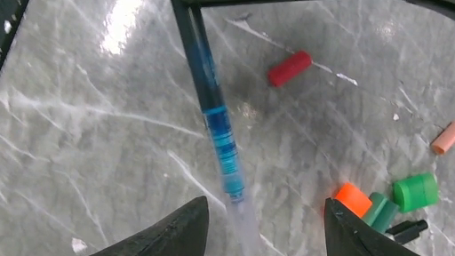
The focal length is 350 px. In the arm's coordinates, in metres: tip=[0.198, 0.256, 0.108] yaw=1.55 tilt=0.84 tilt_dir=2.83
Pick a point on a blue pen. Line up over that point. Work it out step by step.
Blue pen: pixel (241, 213)
Spot straight below the gripper: (227, 178)
Gap right in the image: about 0.010 m
Gap up in the image: about -0.026 m
Image right, in the arm's axes = (cos(yaw), sin(yaw)) = (cos(1.55), sin(1.55)) = (0.021, 1.000)
Image up, in the arm's axes = (-sin(yaw), cos(yaw)) = (-1.000, 0.021)
Move = gap right * image right + gap up * image up = 0.010 * (0.021, 1.000) + (-0.026) * (-1.000, 0.021) = (0.026, 0.009) m
Goal = tip + move = (0.198, 0.256) + (0.026, 0.009) = (0.224, 0.265) m
Distance to move = sqrt(0.026^2 + 0.009^2) = 0.028 m
Lined up to begin with (within 0.02 m)? 0.028 >= 0.02, so no
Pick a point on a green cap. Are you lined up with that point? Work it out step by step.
Green cap: pixel (415, 192)
Spot straight below the gripper: (227, 178)
Gap right in the image: about 0.144 m
Gap up in the image: about -0.015 m
Image right, in the arm's axes = (cos(yaw), sin(yaw)) = (cos(1.55), sin(1.55)) = (0.021, 1.000)
Image up, in the arm's axes = (-sin(yaw), cos(yaw)) = (-1.000, 0.021)
Move = gap right * image right + gap up * image up = 0.144 * (0.021, 1.000) + (-0.015) * (-1.000, 0.021) = (0.018, 0.144) m
Goal = tip + move = (0.198, 0.256) + (0.018, 0.144) = (0.216, 0.400) m
Distance to move = sqrt(0.018^2 + 0.144^2) = 0.145 m
Lined up (within 0.02 m)? 0.145 >= 0.02, so no
